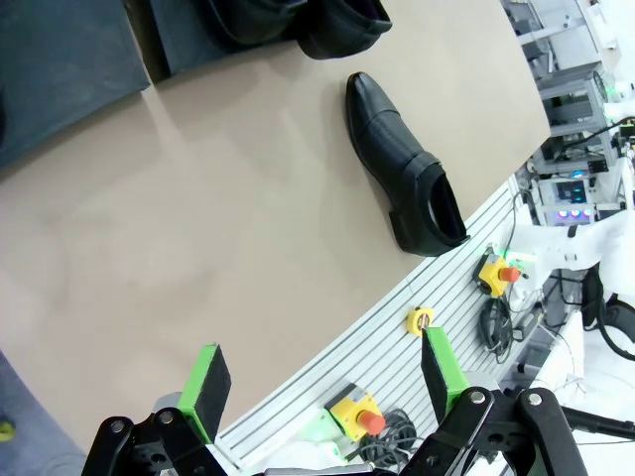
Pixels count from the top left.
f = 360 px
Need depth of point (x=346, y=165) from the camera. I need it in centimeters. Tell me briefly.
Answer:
Approximately 47.6 cm.
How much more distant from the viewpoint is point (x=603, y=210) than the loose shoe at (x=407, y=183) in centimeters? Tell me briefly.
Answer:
Roughly 180.4 cm farther from the camera.
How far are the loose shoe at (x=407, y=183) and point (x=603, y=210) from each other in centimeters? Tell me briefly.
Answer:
Just about 283.3 cm.
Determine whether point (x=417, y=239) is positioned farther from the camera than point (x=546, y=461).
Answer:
yes
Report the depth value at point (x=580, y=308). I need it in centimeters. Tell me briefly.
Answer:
Approximately 248.0 cm.
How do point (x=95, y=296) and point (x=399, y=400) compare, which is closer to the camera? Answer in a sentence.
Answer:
The closer one is point (x=95, y=296).
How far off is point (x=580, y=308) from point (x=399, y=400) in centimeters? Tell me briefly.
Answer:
Estimated: 271.3 cm.
